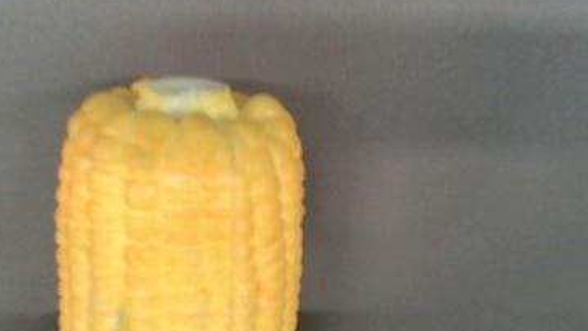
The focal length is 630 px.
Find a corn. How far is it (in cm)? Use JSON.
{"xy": [181, 170], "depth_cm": 11.3}
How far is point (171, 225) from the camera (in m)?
0.113
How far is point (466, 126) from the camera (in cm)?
15.7
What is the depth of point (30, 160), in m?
0.156
